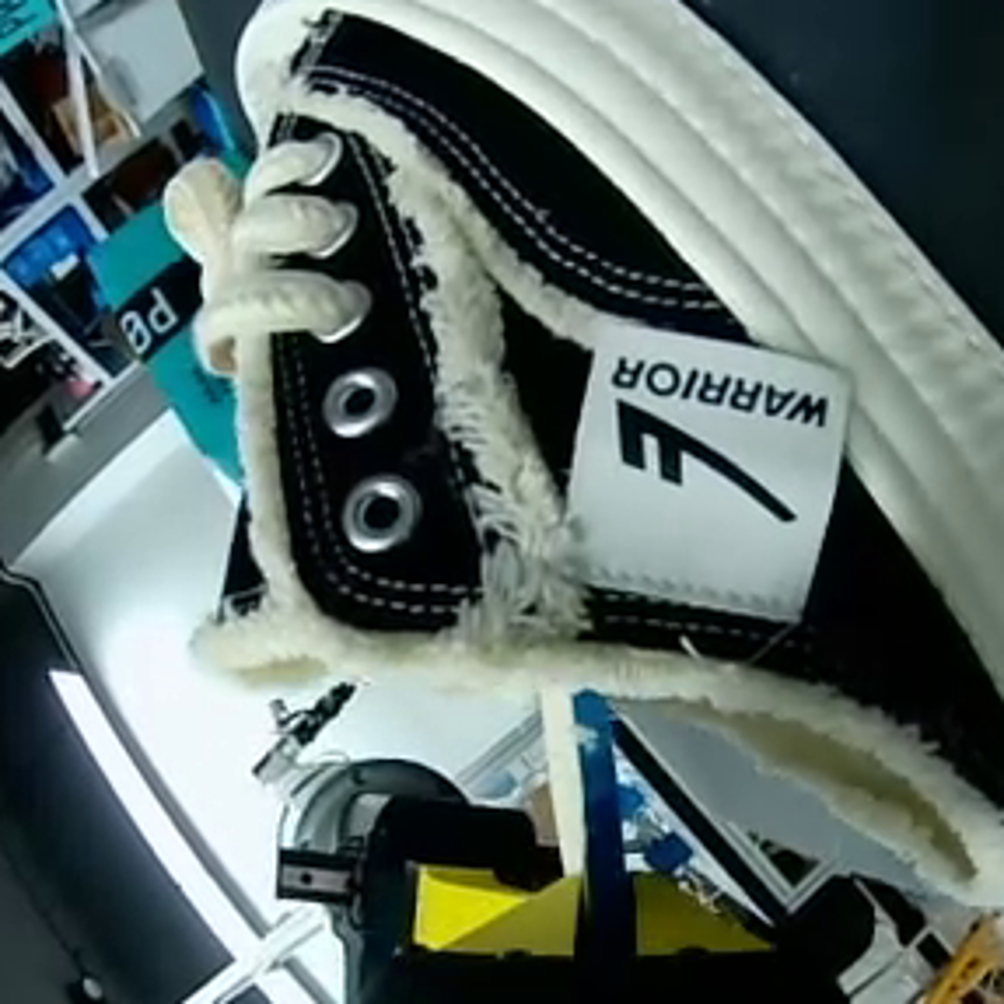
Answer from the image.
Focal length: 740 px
### right or left: to end up in the horizontal centre of the frame, which way does the small white label seen at (704, 474) move?
left

### In terms of width, is the small white label seen at (704, 474) larger than 5 centimetres?
nope

